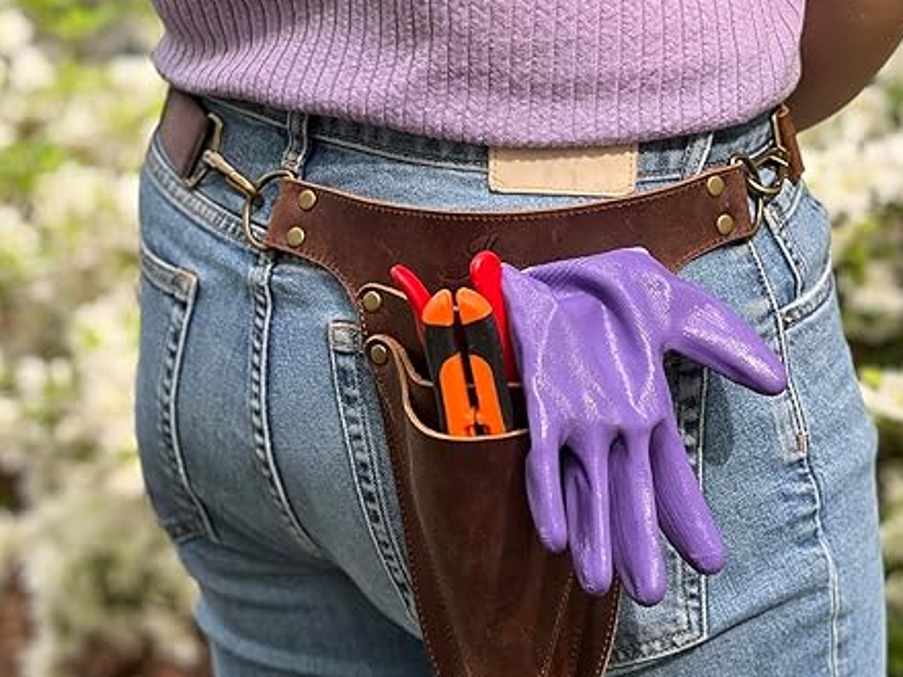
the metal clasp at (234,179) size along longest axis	0.08 metres
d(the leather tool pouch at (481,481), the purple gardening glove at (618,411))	0.08 metres
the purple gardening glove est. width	0.13 metres
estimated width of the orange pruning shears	0.04 metres
